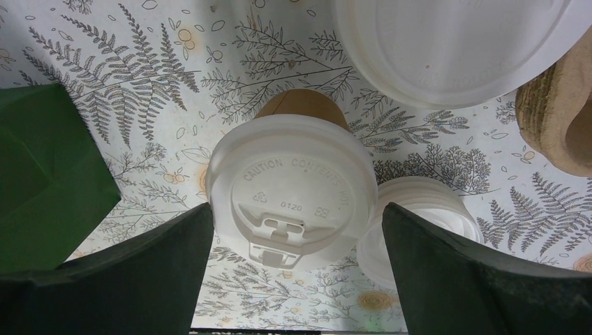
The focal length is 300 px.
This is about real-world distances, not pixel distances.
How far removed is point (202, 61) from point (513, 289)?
0.21 m

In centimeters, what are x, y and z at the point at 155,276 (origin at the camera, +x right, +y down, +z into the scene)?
(-4.3, 3.1, 9.0)

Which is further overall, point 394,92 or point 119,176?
point 119,176

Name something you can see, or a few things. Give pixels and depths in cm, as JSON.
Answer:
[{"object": "lidded cup", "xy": [292, 191], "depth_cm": 13.1}]

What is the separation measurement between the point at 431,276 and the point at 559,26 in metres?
0.09

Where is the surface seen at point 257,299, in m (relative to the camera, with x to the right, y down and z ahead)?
(-0.049, 0.154, 0.360)

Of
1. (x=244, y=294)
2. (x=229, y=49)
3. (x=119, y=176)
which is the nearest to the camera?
(x=229, y=49)

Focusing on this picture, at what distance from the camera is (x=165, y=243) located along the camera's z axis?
0.10m

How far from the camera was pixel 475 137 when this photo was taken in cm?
22.7

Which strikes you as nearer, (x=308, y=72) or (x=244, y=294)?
(x=308, y=72)

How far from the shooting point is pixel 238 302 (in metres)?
0.37

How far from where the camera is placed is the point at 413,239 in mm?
109

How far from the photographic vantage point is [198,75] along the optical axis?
21.7 cm

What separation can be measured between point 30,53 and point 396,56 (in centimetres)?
25.9

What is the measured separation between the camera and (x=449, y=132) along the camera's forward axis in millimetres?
226

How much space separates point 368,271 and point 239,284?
16.3 cm

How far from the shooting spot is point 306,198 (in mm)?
132

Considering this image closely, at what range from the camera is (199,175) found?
0.872 feet
